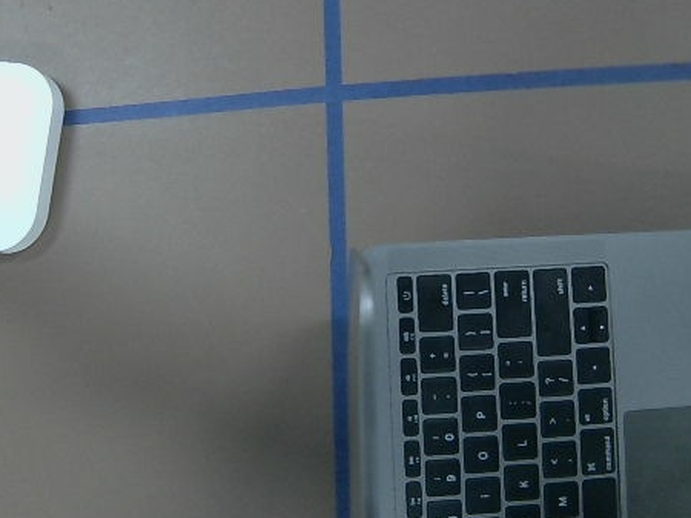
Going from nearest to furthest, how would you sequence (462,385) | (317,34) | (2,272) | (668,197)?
(462,385) → (668,197) → (317,34) → (2,272)

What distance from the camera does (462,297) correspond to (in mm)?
300

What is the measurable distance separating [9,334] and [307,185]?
0.705 feet

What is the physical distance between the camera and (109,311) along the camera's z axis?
43.7 centimetres

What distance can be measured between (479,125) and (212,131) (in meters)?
0.159

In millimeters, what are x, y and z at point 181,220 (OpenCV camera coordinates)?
(-100, -23, 431)

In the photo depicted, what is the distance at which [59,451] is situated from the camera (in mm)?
439

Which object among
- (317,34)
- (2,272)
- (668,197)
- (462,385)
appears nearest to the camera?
(462,385)

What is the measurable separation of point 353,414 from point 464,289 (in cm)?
13.8

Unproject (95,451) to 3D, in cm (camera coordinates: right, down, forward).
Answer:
(-15.4, 11.8, 43.5)

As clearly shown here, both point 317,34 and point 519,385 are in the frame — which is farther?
point 317,34

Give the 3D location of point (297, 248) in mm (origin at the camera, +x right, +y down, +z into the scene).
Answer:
(-29, -6, 418)

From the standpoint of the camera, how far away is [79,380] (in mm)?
439

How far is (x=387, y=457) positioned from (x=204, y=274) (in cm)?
18.2

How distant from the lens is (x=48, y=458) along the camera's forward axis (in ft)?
1.444

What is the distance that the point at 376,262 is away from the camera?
29.8cm

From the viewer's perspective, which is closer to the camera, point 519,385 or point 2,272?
point 519,385

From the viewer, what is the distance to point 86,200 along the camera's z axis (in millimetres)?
442

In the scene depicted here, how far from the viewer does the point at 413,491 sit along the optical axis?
0.971 ft

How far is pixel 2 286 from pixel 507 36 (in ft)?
1.134

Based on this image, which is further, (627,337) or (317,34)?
(317,34)

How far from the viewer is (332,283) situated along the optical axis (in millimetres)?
413

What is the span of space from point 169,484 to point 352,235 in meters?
0.185
